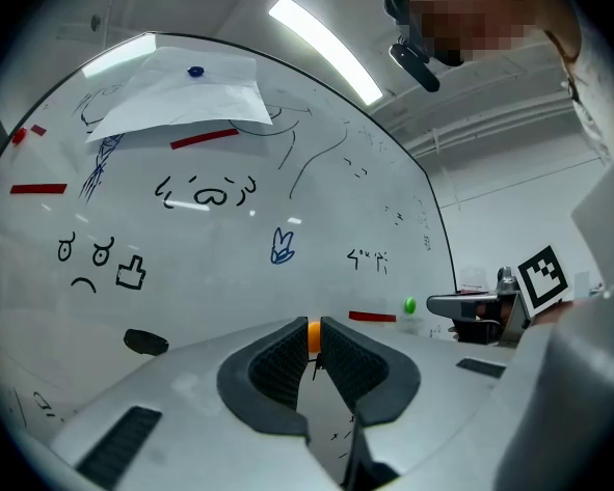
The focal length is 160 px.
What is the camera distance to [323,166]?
219 mm

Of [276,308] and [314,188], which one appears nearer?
[276,308]

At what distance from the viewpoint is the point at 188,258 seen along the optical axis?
4.29 inches

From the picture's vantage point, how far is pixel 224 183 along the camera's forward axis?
0.456 ft

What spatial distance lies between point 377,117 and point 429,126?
31.32 inches

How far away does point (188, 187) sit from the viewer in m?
0.120

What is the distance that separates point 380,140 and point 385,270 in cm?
41.2

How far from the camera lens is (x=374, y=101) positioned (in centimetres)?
111.9

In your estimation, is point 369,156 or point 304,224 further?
point 369,156

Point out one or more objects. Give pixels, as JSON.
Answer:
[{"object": "orange magnet", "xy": [315, 336]}, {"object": "blue magnet", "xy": [194, 73]}, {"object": "paper sheet", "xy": [184, 102]}]

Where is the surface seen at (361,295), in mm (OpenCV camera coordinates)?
(69, 64, 190)

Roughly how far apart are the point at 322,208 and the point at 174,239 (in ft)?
0.532

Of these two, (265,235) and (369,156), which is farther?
(369,156)

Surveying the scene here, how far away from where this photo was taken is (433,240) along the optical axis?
1.330 feet

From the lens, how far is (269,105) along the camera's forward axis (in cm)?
20.1

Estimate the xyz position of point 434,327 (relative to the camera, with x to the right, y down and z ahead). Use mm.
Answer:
(303, 199, 288)

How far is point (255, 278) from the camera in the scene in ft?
0.436

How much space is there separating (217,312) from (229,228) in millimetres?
72
